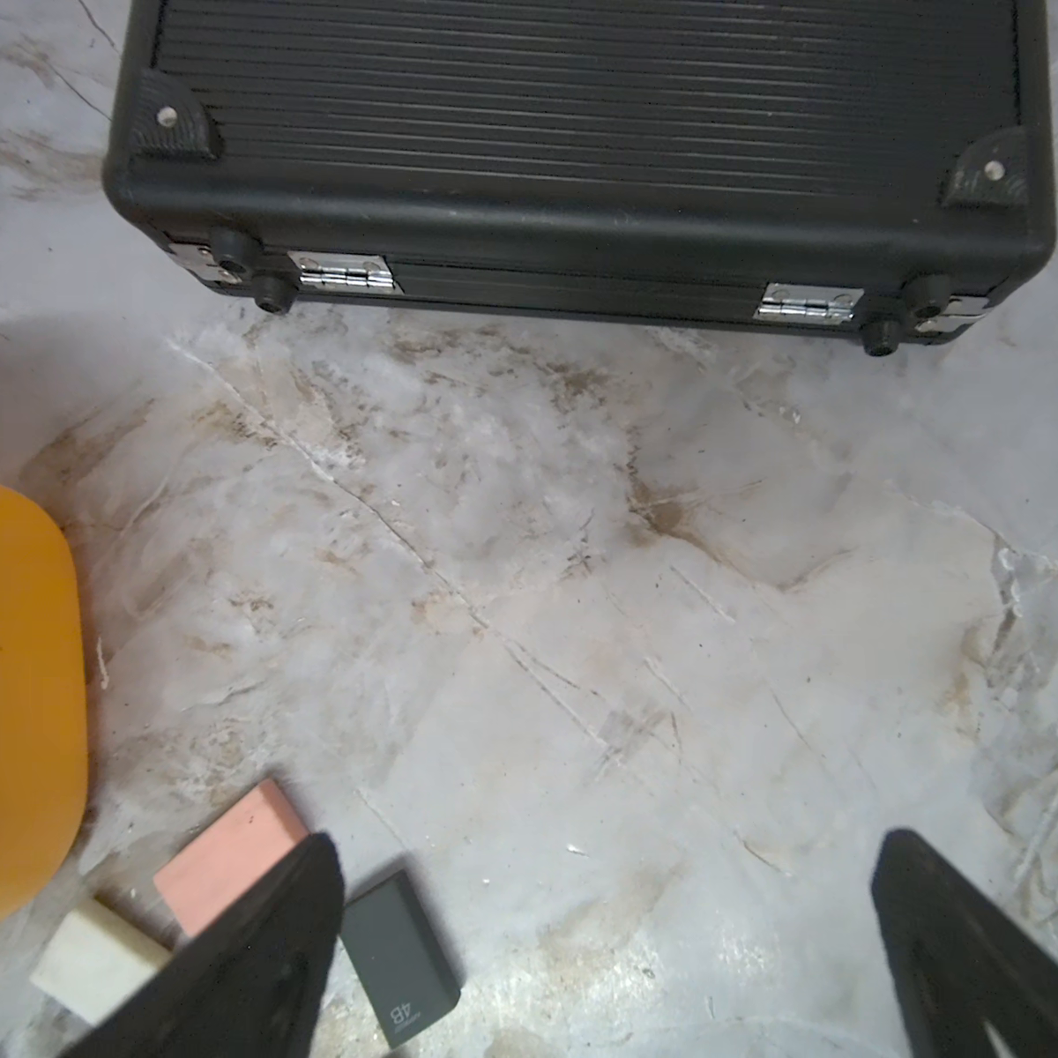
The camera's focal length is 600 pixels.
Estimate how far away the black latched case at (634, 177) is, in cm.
18.1
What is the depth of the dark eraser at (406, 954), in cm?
18.8
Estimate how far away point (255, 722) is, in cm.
21.9
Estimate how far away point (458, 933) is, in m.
0.210
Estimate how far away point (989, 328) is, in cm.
24.0
